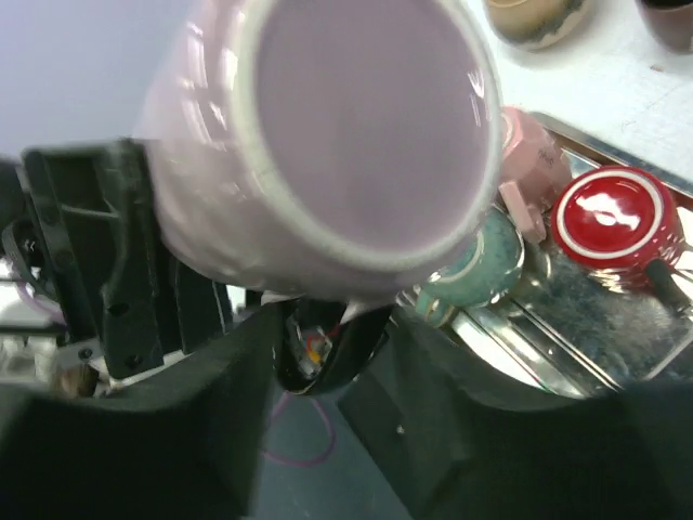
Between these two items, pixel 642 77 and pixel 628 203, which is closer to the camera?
pixel 628 203

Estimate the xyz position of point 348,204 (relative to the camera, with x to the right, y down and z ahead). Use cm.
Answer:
(0.1, -1.2, 9.6)

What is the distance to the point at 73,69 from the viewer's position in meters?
0.515

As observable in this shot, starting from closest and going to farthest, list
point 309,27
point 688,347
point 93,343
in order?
point 309,27, point 93,343, point 688,347

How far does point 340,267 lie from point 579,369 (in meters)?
0.376

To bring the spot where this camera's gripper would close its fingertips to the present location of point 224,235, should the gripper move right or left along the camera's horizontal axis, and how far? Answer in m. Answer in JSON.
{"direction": "left", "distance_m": 0.025}

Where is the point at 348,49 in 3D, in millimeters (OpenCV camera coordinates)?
(1, -46, 93)

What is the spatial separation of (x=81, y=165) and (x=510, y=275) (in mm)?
344

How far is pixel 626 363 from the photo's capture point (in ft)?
1.191

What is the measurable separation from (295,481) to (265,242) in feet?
1.887

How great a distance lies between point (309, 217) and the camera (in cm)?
9.2

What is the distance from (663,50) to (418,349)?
0.451 metres

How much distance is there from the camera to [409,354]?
0.094 metres

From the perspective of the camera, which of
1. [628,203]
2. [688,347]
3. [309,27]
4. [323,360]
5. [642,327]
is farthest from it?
[642,327]

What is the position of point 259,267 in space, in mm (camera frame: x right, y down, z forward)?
(-20, 2, 101)

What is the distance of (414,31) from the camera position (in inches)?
3.65

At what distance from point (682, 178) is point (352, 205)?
0.389m

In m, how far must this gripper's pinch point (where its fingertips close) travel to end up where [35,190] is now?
0.126

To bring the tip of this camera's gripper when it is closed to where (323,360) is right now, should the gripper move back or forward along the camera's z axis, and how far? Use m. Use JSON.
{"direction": "back", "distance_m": 0.029}

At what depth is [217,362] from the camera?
9.0 centimetres

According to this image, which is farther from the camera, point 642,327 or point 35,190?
point 642,327

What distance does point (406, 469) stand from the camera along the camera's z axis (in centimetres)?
7.4

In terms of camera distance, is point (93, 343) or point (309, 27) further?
point (93, 343)

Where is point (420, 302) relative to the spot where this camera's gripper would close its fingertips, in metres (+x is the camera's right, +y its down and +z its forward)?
(0.081, 0.027, 0.290)

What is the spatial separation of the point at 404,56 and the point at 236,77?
0.121ft

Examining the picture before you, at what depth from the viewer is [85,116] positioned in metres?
0.547

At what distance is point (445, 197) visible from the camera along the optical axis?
9.7 centimetres
